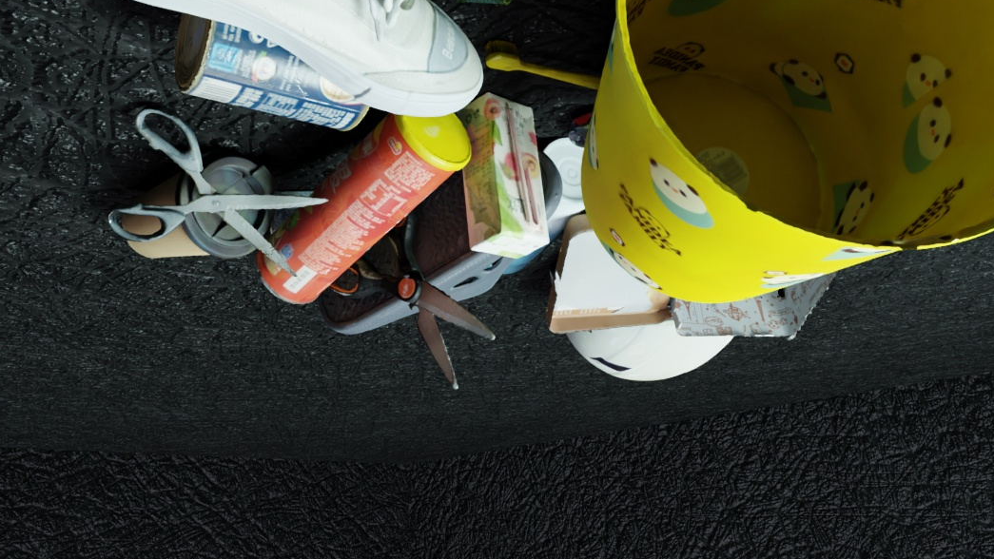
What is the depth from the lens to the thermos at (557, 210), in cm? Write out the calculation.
Edges: (563, 137), (520, 271)
Physical size across the view ≈ 13.7 cm
Size in the image = √((563 − 520)² + (271 − 137)²) = 141 px
Focal length ≈ 870 px
Depth = focal length × physical size / size in the image = 870 × 13.7 / 141 = 84.5 cm
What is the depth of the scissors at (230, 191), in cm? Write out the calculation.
Edges: (136, 117), (326, 202)
Physical size across the view ≈ 16.4 cm
Size in the image = √((326 − 136)² + (202 − 117)²) = 208 px
Depth = focal length × physical size / size in the image = 870 × 16.4 / 208 = 68.6 cm
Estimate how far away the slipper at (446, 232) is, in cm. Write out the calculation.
Edges: (345, 334), (541, 152)
Physical size across the view ≈ 24.4 cm
Size in the image = √((541 − 345)² + (334 − 152)²) = 267 px
Depth = focal length × physical size / size in the image = 870 × 24.4 / 267 = 79.5 cm
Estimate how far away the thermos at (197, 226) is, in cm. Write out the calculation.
Edges: (130, 247), (273, 190)
Physical size across the view ≈ 13.6 cm
Size in the image = √((273 − 130)² + (247 − 190)²) = 154 px
Depth = focal length × physical size / size in the image = 870 × 13.6 / 154 = 76.8 cm
